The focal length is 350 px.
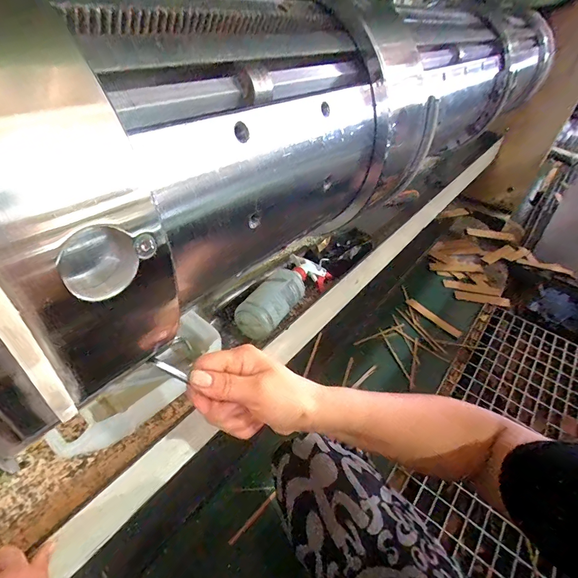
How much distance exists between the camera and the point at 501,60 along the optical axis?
0.669 metres

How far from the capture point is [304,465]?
52.4 centimetres

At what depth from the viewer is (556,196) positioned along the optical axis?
199.4 cm

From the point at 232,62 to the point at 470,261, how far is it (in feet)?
4.733

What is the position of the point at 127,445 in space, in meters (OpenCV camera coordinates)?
(-0.202, 0.196, 0.433)

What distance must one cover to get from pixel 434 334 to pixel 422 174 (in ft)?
1.718

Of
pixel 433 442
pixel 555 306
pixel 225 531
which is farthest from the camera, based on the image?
pixel 555 306

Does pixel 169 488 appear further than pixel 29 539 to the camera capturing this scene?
Yes

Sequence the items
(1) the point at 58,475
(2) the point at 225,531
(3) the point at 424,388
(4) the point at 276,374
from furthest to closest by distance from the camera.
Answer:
(3) the point at 424,388 > (2) the point at 225,531 > (1) the point at 58,475 > (4) the point at 276,374

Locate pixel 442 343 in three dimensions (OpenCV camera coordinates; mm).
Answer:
(502, 177, 1127)

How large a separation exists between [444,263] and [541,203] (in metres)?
0.968

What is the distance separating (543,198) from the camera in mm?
1954

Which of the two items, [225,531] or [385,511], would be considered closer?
[385,511]

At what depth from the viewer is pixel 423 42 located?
1.781 feet

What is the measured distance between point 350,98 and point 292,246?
424 mm

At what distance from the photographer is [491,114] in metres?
0.693

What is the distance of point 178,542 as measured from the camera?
689 millimetres

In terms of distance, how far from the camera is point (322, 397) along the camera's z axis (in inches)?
12.09

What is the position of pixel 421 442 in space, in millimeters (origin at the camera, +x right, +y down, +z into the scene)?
(126, 145, 328)

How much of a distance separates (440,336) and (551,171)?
1556 millimetres

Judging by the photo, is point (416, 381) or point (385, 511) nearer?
point (385, 511)

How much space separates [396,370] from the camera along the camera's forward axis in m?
1.052

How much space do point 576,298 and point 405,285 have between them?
0.752 metres
